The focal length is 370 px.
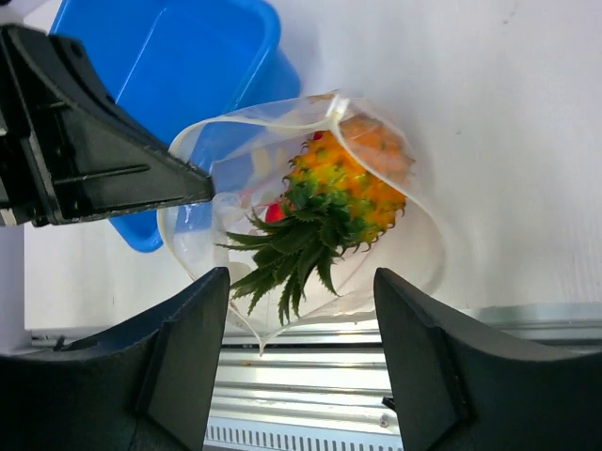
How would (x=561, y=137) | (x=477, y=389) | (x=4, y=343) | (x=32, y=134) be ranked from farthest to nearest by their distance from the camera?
(x=4, y=343) → (x=561, y=137) → (x=32, y=134) → (x=477, y=389)

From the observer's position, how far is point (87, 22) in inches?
21.80

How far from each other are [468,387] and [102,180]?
200mm

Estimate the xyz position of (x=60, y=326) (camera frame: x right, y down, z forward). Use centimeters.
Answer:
(-46.0, 18.3, 68.6)

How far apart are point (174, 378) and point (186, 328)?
0.044 ft

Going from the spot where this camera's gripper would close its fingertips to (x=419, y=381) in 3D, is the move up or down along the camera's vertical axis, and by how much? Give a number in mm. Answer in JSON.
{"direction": "down", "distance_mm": 20}

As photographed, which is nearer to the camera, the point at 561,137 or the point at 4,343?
the point at 561,137

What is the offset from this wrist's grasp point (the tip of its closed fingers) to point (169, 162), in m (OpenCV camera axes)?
(-0.069, -0.055, 0.043)

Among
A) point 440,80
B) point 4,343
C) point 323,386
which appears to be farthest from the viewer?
point 4,343

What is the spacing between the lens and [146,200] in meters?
0.201

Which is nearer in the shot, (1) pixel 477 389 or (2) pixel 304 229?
(1) pixel 477 389

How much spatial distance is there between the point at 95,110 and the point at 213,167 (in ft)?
0.235

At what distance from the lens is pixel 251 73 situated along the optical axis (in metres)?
0.367

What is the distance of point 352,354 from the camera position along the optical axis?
16.87 inches

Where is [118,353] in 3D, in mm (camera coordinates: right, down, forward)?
(-34, 23, 66)

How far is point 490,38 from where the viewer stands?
0.385 metres

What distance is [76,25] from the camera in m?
0.549

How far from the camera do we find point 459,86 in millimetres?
396

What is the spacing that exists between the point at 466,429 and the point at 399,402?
0.047 metres

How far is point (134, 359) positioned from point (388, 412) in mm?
400

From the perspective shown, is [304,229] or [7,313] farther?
[7,313]

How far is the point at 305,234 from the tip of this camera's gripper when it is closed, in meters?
0.128

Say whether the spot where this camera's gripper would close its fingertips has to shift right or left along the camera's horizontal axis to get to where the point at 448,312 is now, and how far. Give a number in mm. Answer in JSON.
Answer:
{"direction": "right", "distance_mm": 40}

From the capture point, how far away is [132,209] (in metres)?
0.201

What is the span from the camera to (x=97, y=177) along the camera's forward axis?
195 millimetres

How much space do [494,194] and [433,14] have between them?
217 millimetres

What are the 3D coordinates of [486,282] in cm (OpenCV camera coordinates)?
(18.5, 5.4, 37.2)
